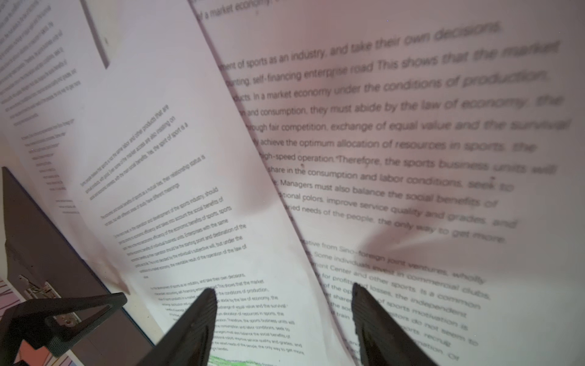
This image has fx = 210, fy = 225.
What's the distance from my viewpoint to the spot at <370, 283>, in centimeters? It's 10.4 cm away.
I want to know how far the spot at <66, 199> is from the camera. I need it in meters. Depth: 0.213 m.
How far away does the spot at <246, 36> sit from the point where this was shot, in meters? Approximately 0.085 m.
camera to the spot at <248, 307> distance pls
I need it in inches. Depth: 6.1 in.
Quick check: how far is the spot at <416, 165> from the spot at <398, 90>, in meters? Straight line: 0.027 m.
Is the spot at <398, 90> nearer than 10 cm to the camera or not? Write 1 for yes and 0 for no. 1
